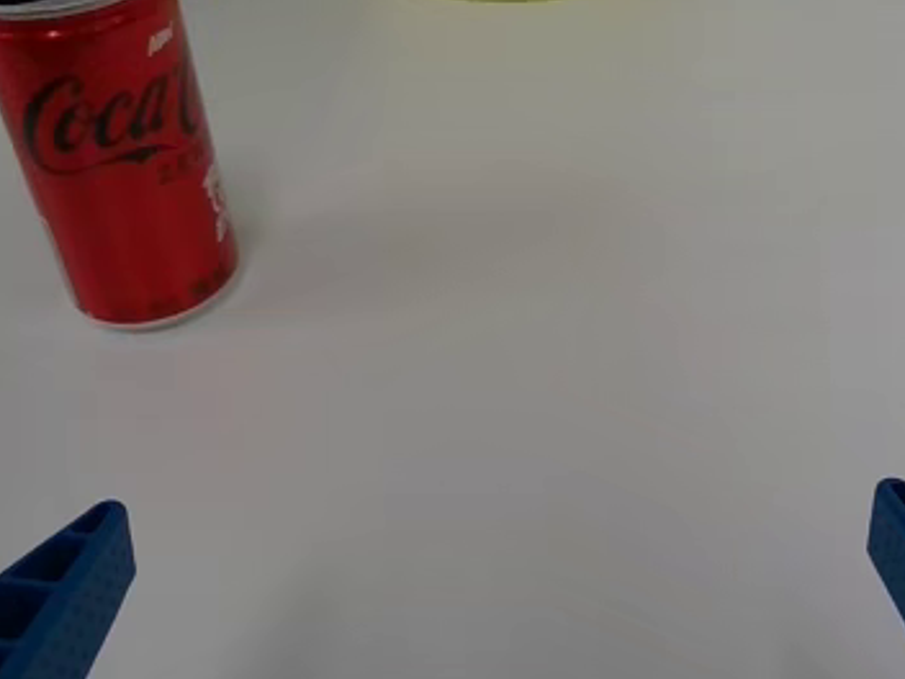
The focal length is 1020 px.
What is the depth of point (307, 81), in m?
0.424
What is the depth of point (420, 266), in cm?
31.9
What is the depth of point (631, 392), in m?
0.271
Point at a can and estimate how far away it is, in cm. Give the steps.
Pixel: (93, 75)
Opposite edges: (19, 156), (202, 104)
Apparent span = √((202 − 19)² + (156 − 104)²) = 190 px
Physical span ≈ 4.8 cm
Depth = focal length × physical span / apparent span = 1020 × 4.8 / 190 = 25.8 cm
